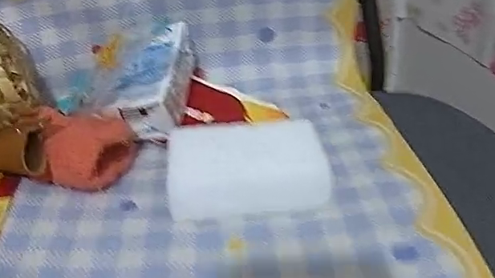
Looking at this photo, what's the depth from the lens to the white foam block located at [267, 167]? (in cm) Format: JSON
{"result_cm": 30.2}
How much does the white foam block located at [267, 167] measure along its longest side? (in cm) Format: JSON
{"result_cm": 10.0}
